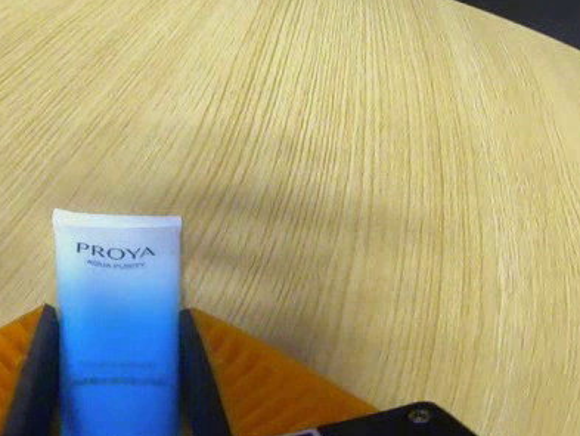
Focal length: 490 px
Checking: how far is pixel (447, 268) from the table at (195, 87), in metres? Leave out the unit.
0.170

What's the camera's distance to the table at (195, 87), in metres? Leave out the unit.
0.247

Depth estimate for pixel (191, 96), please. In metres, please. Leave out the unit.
0.242

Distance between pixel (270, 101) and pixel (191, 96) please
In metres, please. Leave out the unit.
0.045

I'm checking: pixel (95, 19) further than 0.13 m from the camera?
yes

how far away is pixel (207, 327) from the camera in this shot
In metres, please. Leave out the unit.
0.142

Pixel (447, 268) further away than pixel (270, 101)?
no

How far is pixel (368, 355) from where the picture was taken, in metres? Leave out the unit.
0.185

